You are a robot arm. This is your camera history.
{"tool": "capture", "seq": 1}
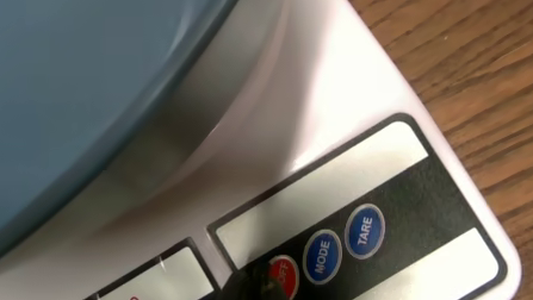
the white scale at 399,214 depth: 11.1 centimetres
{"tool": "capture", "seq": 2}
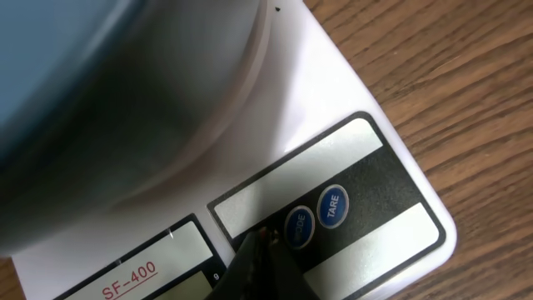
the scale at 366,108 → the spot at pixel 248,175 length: 5.0 centimetres
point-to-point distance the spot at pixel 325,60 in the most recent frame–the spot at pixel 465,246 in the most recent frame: 9.2 centimetres
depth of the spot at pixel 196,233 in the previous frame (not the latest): 11.4 centimetres
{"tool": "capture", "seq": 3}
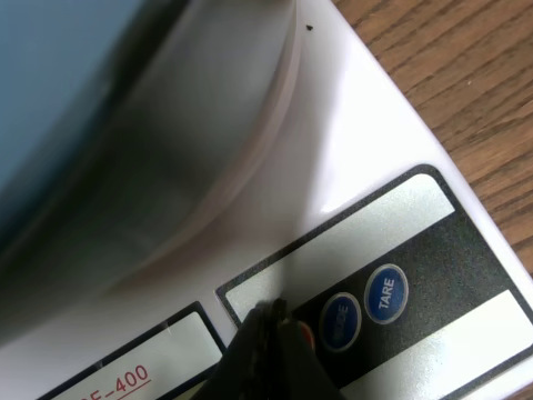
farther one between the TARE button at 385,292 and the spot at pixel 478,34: The spot at pixel 478,34
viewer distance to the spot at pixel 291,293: 9.7 centimetres
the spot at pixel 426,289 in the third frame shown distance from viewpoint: 9.2 centimetres
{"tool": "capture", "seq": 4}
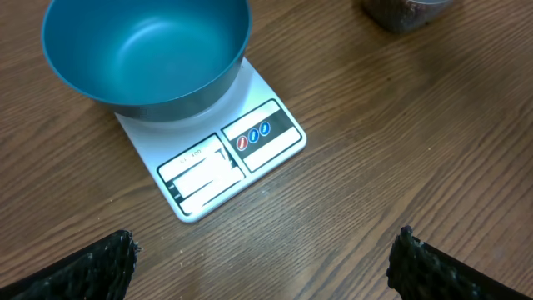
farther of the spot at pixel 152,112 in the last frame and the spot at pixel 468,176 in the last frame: The spot at pixel 468,176 in the last frame
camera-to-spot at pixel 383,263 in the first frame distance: 11.0 centimetres
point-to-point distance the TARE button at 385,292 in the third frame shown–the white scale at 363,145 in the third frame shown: 3.9 centimetres
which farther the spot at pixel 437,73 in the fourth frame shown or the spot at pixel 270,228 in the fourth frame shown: The spot at pixel 437,73 in the fourth frame shown
